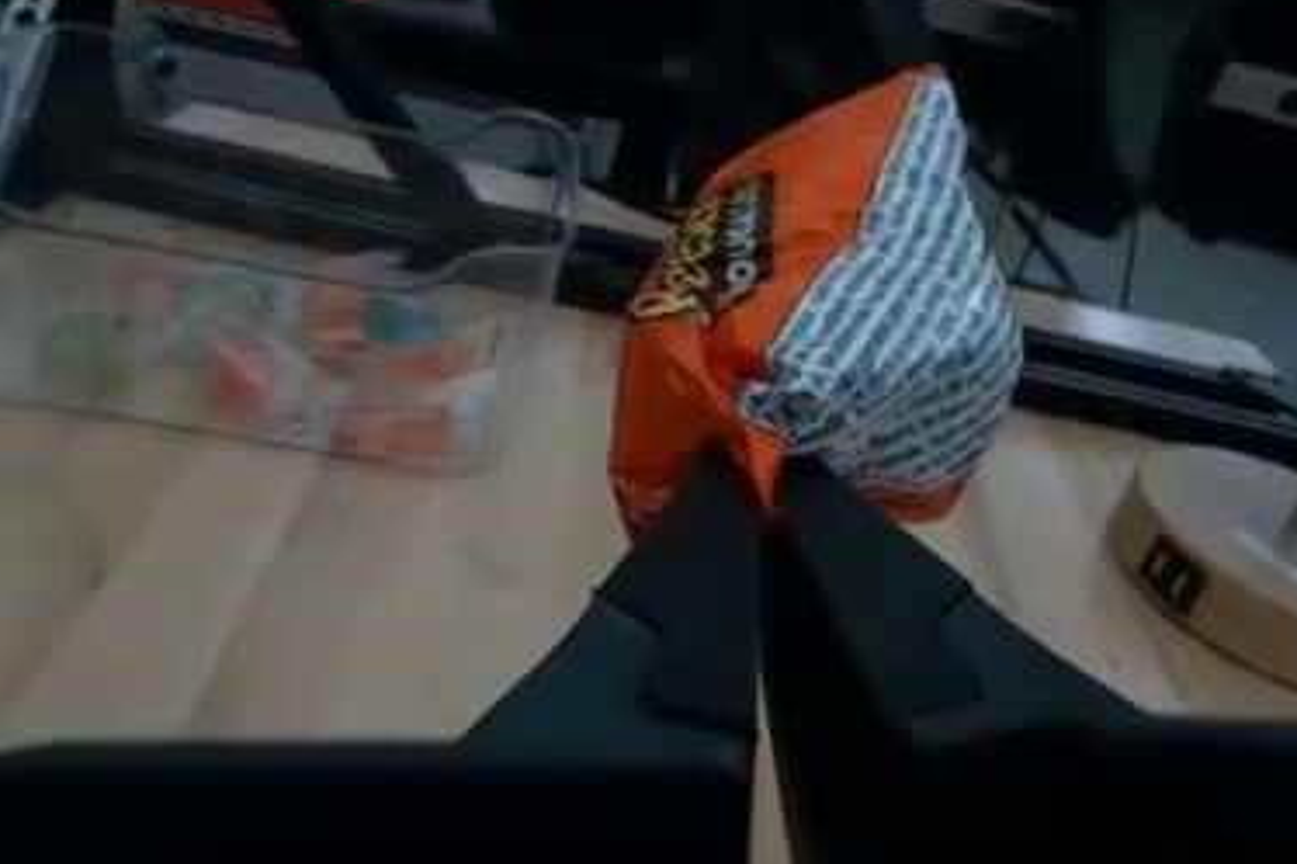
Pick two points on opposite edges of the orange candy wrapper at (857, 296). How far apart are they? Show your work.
Actual size: about 4.0 cm
Opposite edges: (633, 305), (1007, 291)
Size in pixels = sqrt((1007 - 633)^2 + (305 - 291)^2) = 374 px
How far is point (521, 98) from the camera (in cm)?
88.6
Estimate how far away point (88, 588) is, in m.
0.360
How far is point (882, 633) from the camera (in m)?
0.069
